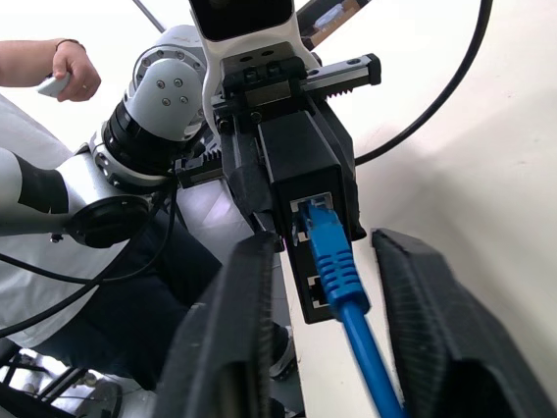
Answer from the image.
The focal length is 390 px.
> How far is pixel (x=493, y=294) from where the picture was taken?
around 17.8 cm
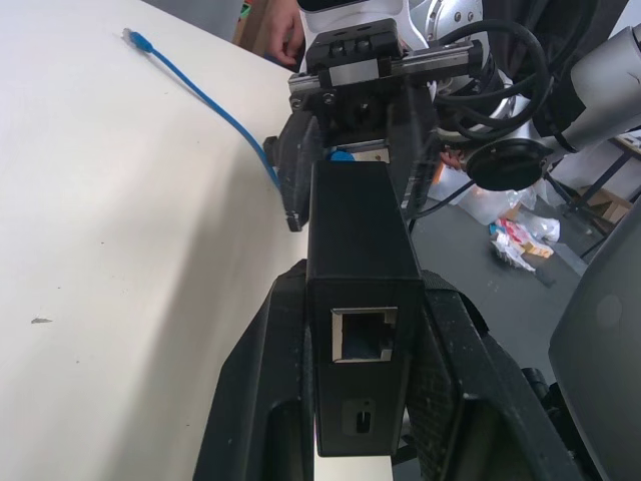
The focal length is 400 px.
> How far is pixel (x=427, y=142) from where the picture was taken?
around 14.4 cm
